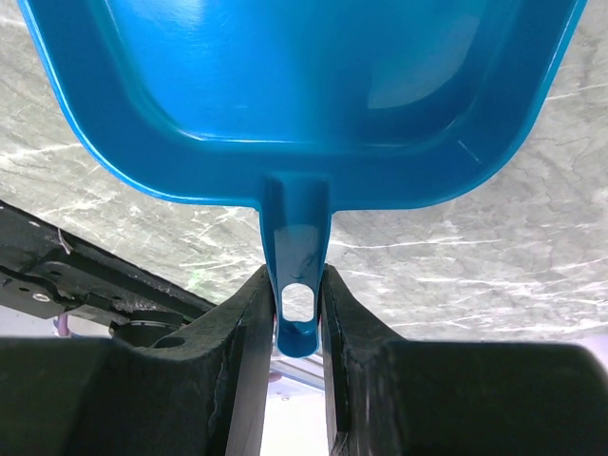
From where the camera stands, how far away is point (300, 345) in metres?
0.14

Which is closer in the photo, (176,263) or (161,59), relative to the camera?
(161,59)

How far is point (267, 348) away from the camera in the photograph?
123 mm

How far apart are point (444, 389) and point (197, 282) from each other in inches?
9.24

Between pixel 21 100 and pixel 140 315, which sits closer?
pixel 21 100

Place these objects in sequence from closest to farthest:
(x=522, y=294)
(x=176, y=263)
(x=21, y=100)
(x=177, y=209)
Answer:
(x=21, y=100), (x=177, y=209), (x=176, y=263), (x=522, y=294)

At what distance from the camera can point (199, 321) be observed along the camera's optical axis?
0.290ft

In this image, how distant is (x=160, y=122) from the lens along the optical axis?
11.5 cm

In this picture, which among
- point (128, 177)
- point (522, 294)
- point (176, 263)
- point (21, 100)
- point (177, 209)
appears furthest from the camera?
point (522, 294)

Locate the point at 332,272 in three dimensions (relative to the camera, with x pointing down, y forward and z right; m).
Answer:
(0.016, 0.132, 0.008)

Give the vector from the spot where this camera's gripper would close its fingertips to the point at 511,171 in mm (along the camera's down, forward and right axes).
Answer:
(-42, 11, 92)

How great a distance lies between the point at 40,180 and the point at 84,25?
10.6 cm

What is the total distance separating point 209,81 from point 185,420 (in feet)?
0.30

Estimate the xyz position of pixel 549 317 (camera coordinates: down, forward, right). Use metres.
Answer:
(0.072, 0.293, 0.189)

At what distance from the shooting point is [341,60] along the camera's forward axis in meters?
0.11

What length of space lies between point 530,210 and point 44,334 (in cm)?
38.2

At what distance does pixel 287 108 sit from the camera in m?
0.12

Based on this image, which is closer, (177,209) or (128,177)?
(128,177)

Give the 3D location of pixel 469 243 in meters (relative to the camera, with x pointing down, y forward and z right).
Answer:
(0.010, 0.207, 0.088)

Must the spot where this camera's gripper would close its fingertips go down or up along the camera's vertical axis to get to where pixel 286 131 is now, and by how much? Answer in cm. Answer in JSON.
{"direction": "up", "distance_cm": 4.9}

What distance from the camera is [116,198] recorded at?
0.18 meters

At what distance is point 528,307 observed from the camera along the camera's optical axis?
0.28m

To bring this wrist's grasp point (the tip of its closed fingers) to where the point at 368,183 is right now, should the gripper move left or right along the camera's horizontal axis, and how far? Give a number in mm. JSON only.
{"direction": "right", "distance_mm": 22}

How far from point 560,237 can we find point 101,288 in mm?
277

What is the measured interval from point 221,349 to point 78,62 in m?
0.08

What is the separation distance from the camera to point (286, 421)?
0.52 meters

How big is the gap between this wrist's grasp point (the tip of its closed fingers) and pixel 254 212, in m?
0.05
